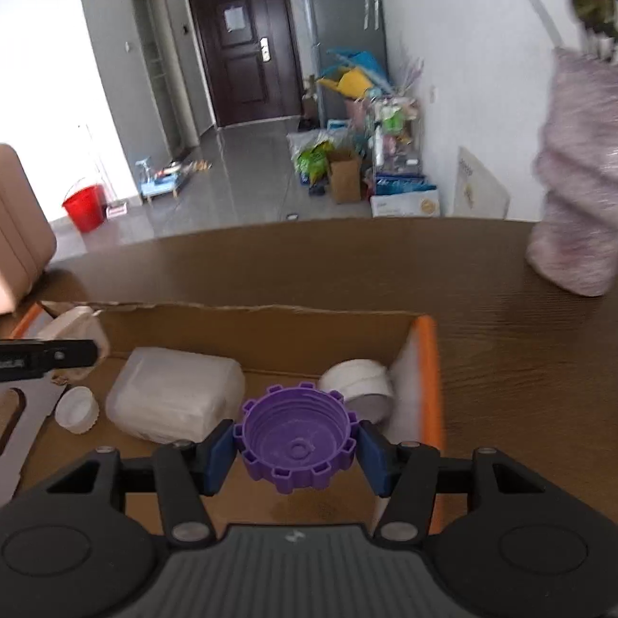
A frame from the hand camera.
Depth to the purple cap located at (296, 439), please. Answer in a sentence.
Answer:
The depth of the purple cap located at (296, 439) is 13.8cm.
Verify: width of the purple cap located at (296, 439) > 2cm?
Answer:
yes
